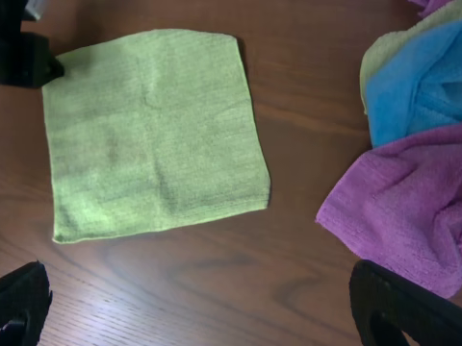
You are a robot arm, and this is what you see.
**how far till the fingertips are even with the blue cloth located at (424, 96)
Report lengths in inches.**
Around 11.1 inches to go.

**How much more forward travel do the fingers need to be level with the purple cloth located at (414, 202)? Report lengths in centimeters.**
21.0 centimeters ahead.

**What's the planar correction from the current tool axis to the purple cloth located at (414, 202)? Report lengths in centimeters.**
Go 22.8 centimeters to the right and 9.2 centimeters down.

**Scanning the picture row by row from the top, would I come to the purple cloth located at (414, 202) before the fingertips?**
Yes.

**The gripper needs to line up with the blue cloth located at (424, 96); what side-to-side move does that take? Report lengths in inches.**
10.1 inches to the right, approximately.

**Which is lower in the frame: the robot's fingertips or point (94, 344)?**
In the frame, point (94, 344) appears lower than the robot's fingertips.

